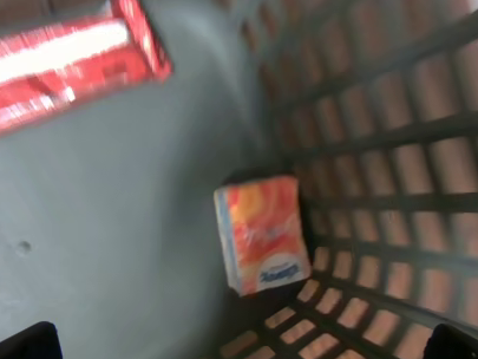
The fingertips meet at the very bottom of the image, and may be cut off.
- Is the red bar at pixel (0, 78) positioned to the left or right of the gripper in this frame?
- left
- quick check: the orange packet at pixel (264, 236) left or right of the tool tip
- right
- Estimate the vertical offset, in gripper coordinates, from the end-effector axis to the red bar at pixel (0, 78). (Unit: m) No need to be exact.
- 0.05 m up
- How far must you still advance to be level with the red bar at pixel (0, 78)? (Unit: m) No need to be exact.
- 0.15 m
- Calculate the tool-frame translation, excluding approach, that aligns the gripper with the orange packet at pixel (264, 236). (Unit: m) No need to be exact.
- 0.02 m to the right / 0.06 m down
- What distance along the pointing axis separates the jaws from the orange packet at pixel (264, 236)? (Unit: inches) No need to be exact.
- 6 in
